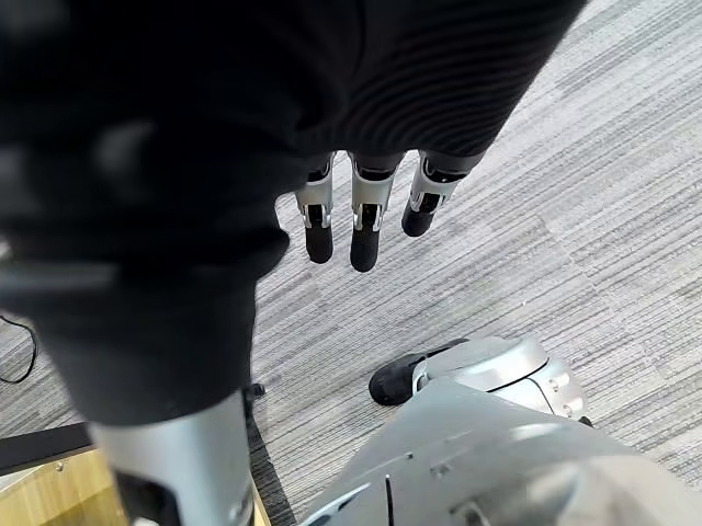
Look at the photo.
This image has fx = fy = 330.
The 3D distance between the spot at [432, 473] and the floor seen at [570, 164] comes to 0.550 meters.
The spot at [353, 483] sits 0.133 meters from the camera.
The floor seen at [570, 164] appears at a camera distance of 0.499 meters.
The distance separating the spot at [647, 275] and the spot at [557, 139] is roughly 0.235 meters.
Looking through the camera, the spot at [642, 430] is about 0.434 meters away.
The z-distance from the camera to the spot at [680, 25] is 0.479 meters.
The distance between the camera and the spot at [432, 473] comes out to 0.116 meters.
